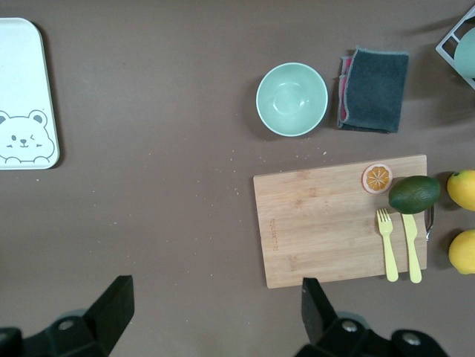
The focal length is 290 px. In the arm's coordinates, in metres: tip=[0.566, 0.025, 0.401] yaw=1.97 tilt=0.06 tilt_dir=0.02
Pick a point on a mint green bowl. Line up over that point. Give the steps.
Mint green bowl: at (292, 94)
Going straight down, the gripper lands at: (236, 174)
Error right in the image ≈ 0.103 m
Error up in the image ≈ 0.146 m
Image right, in the arm's axes = (cos(yaw), sin(yaw)) = (cos(1.97), sin(1.97)) = (-0.389, 0.921)
Image up, in the arm's axes = (-sin(yaw), cos(yaw)) = (-0.921, -0.389)
Move = error right × image right + error up × image up = 0.103 × (-0.389, 0.921) + 0.146 × (-0.921, -0.389) = (-0.175, 0.038) m
New position = tip + move = (0.566, 0.025) + (-0.175, 0.038) = (0.391, 0.063) m
Length of the move = √((-0.175)² + 0.038²) = 0.179 m
Lined up before moving (within 0.02 m)? 0.179 ≥ 0.02, so no
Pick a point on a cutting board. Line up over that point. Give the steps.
Cutting board: at (320, 234)
Going straight down, the gripper lands at: (236, 174)
Error right in the image ≈ 0.165 m
Error up in the image ≈ -0.120 m
Image right, in the arm's axes = (cos(yaw), sin(yaw)) = (cos(1.97), sin(1.97)) = (-0.389, 0.921)
Image up, in the arm's axes = (-sin(yaw), cos(yaw)) = (-0.921, -0.389)
Move = error right × image right + error up × image up = 0.165 × (-0.389, 0.921) + (-0.120) × (-0.921, -0.389) = (0.046, 0.199) m
New position = tip + move = (0.566, 0.025) + (0.046, 0.199) = (0.612, 0.224) m
Length of the move = √(0.046² + 0.199²) = 0.204 m
Lined up before moving (within 0.02 m)? 0.204 ≥ 0.02, so no
